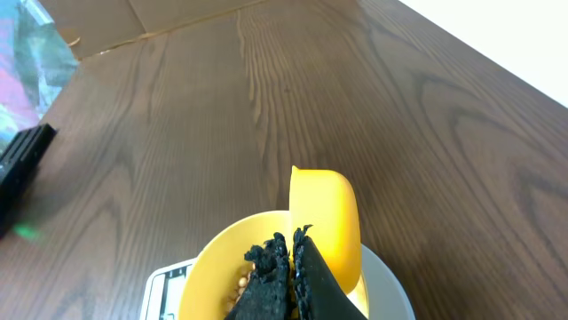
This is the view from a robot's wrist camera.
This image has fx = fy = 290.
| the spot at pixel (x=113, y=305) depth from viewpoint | 28.3 centimeters. |
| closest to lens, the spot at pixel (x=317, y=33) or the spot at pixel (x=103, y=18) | The spot at pixel (x=317, y=33). |
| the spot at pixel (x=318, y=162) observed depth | 35.1 centimeters. |
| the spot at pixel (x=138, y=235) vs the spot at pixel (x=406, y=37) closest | The spot at pixel (x=138, y=235). |
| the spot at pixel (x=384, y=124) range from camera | 36.9 centimeters. |
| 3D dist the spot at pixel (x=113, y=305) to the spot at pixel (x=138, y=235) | 7.7 centimeters. |
